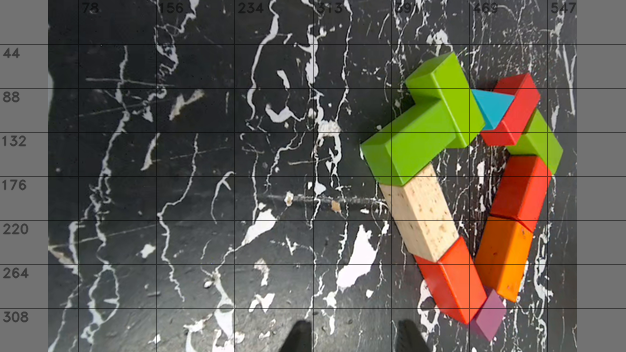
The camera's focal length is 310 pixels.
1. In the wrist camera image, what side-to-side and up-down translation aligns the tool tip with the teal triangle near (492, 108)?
right: 10.7 cm / up: 1.5 cm
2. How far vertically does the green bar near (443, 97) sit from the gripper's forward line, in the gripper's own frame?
up: 2.9 cm
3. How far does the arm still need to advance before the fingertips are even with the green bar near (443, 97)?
15.0 cm
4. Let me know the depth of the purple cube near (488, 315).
24.4 cm
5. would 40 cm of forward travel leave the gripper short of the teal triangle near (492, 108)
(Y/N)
N
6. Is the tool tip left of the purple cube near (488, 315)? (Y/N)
Y
